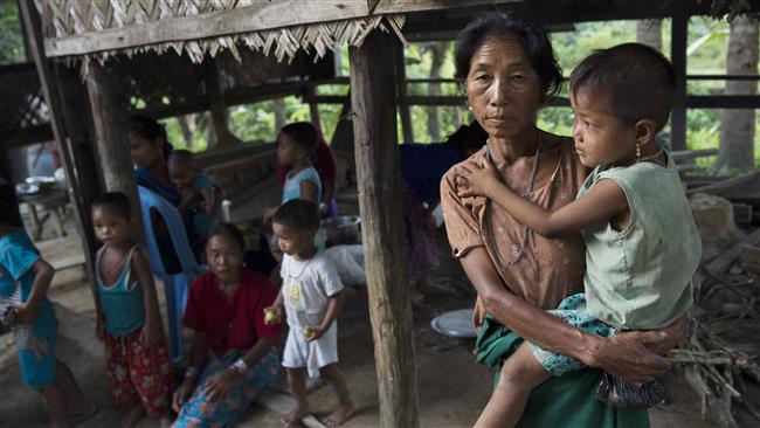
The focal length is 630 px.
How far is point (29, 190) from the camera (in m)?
8.273
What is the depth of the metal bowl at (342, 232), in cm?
598.0
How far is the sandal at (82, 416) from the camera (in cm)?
421.9
